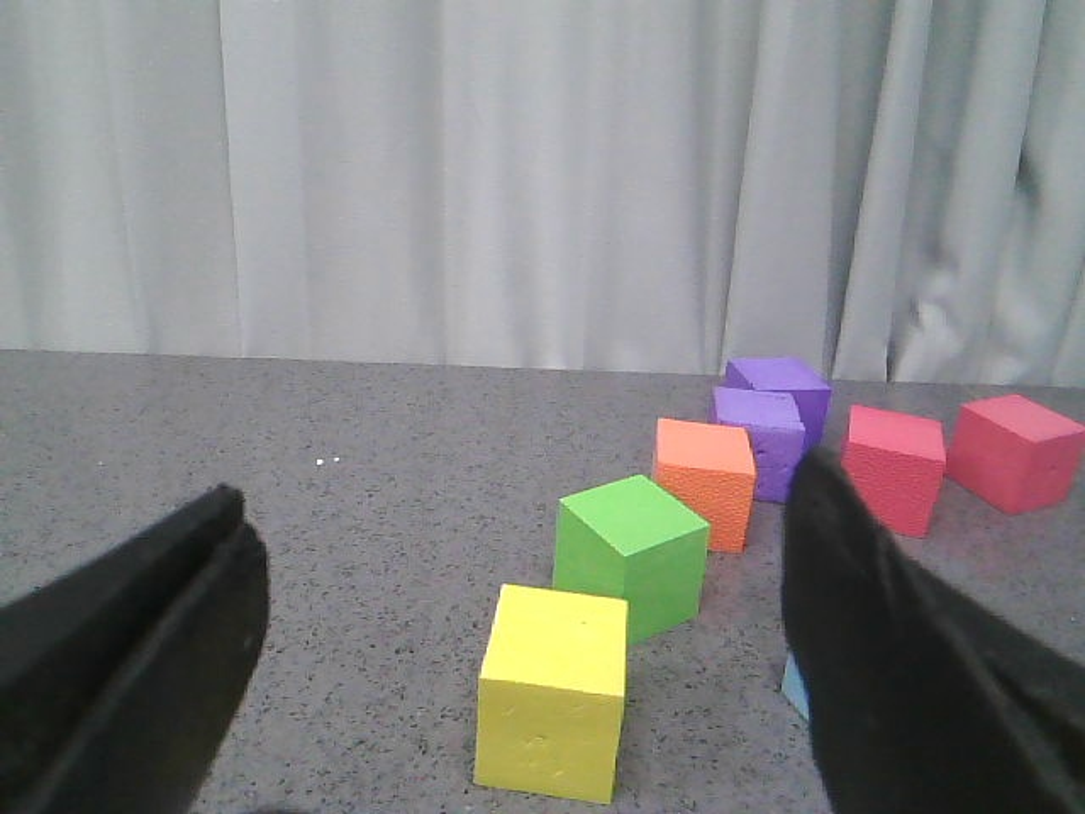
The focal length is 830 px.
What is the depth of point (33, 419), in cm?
64.5
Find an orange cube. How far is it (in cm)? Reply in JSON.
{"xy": [702, 465], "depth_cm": 51.5}
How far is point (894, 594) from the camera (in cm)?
8.3
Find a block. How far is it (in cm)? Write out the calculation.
Location: (551, 677)
Endpoints: (478, 683), (622, 702)
Size in the image = √((622 - 478)² + (702 - 683)²) = 145 px
Actual size ≈ 5.9 cm
Depth = focal length × actual size / size in the image = 830 × 5.9 / 145 = 33.8 cm
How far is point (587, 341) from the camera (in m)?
0.786
